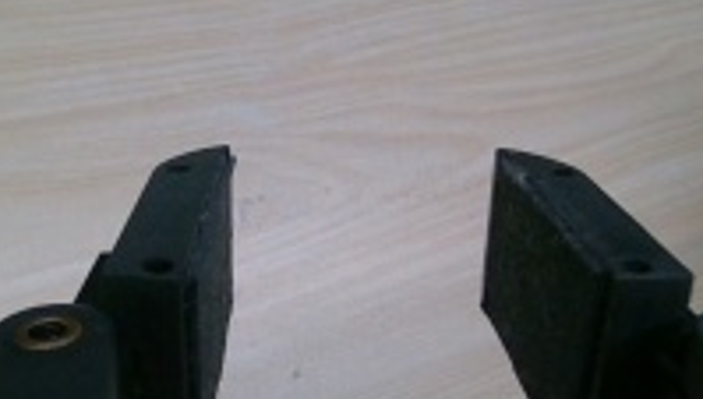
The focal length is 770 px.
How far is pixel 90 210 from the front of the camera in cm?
23.2

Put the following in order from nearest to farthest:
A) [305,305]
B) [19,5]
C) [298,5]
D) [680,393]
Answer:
[680,393] → [305,305] → [19,5] → [298,5]

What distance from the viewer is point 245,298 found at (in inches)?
8.94

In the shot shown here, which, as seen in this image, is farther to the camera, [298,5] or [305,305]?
[298,5]

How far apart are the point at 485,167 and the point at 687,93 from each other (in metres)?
0.129

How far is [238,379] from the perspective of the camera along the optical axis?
0.210 meters

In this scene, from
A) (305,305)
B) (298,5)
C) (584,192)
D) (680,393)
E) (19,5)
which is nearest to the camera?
(680,393)

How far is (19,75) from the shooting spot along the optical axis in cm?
25.9

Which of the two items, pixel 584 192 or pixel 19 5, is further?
pixel 19 5

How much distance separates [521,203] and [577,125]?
0.235m

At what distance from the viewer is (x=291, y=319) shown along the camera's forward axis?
227 mm

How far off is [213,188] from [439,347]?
0.150 m

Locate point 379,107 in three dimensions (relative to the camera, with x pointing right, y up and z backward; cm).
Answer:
(1.0, 3.5, -29.7)

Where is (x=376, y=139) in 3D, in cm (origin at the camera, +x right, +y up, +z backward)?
(0.9, 2.2, -28.6)

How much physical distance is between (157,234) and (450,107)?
234 mm

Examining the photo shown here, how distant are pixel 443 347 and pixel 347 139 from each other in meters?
0.087

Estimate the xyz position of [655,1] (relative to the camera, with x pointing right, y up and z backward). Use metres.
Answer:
(0.156, 0.102, -0.406)

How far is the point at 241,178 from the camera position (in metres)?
0.257

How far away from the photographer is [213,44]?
11.60 inches

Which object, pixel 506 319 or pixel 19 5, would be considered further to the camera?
pixel 19 5

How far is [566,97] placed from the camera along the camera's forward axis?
333 millimetres

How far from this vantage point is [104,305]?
77 millimetres

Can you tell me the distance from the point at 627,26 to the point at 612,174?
10.9 centimetres
